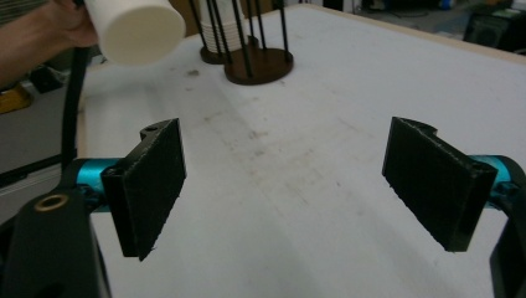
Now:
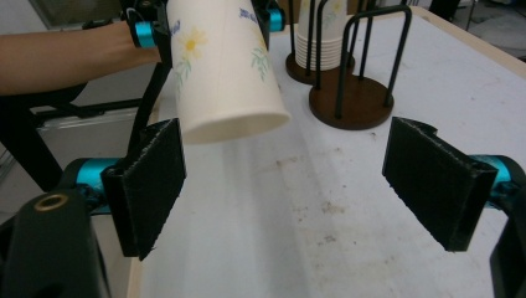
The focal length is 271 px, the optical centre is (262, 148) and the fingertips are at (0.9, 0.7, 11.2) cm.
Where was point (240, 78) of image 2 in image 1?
out of view
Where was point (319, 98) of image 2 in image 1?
[233, 68]
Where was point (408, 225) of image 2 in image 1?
[319, 128]
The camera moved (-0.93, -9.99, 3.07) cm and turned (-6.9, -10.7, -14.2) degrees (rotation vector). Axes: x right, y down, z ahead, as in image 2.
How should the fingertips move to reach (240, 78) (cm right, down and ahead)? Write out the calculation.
Match in image 1: out of view, so can't triangulate
Depth ≈ 13.6 cm
Right of the camera = (x - centre x) * depth / focal length = (240 - 262) * 13.6 / 271 = -1.1 cm
Down from the camera = (y - centre y) * depth / focal length = (78 - 148) * 13.6 / 271 = -3.5 cm
Offset = (right, down, depth) - fingertips = (-1.1, -3.5, 13.6) - (0.9, 0.7, 11.2) = (-2.0, -4.2, 2.4) cm
Between the fingers? no
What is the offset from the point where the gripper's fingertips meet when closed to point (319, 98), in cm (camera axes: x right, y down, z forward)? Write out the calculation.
Match in image 1: (233, 68)
Lens distortion: small
Without the rotation = (233, 68) rotated by (6.9, 10.7, 14.2) degrees = (309, 32)
Shift in y = 32 - 98 = -66 px
Pixels from centre = 32 - 148 = -116 px
Depth = (focal length * move down - pixels from centre * move ahead) / shift = (271 * (-9.99) - (-116) * 3.07) / (-66) = (-2707.29 - (-356.12)) / (-66) = -2351.17 / (-66) = 35.6 cm
Right of the camera = (x - centre x) * depth / focal length = (319 - 262) * 35.6 / 271 = 7.5 cm
Down from the camera = (y - centre y) * depth / focal length = (98 - 148) * 35.6 / 271 = -6.6 cm
Offset = (right, down, depth) - fingertips = (7.5, -6.6, 35.6) - (0.9, 0.7, 11.2) = (6.6, -7.3, 24.4) cm
Between the fingers? no
